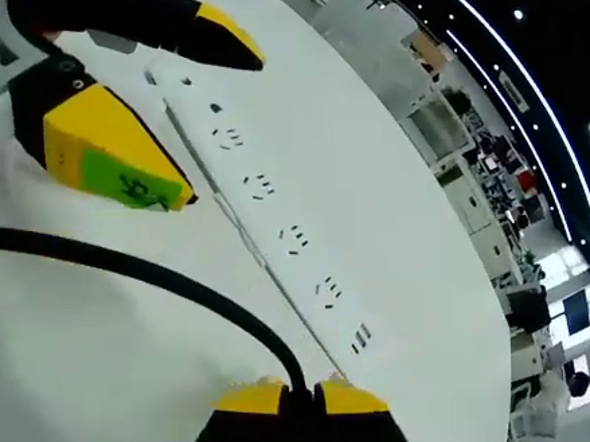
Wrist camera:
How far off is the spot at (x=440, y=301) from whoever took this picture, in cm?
About 30.5 cm from the camera.

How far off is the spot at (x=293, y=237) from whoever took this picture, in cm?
About 18.4 cm from the camera.

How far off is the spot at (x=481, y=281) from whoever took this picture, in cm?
About 52.1 cm from the camera.

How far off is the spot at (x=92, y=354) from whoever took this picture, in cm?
About 8.0 cm from the camera.

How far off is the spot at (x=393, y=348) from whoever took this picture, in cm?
About 20.0 cm from the camera.

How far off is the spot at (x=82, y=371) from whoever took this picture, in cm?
About 7.4 cm from the camera.

